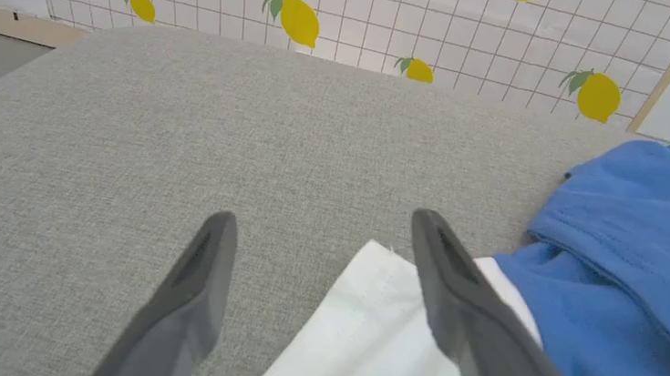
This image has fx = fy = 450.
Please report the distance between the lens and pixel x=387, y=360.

16cm

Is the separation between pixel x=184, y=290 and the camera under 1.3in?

No

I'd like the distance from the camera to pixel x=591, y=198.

22cm

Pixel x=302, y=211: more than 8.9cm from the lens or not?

Yes

